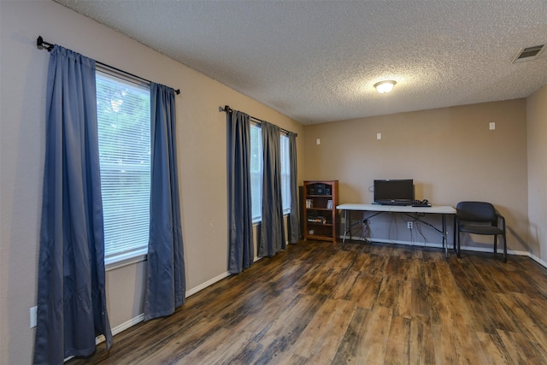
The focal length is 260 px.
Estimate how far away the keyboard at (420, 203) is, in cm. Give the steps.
Edges: (411, 204), (431, 204)
True span ≈ 33.8 cm
Span in the image = 431 − 411 = 20 px
Depth = focal length × true span / span in the image = 260 × 33.8 / 20 = 439.4 cm
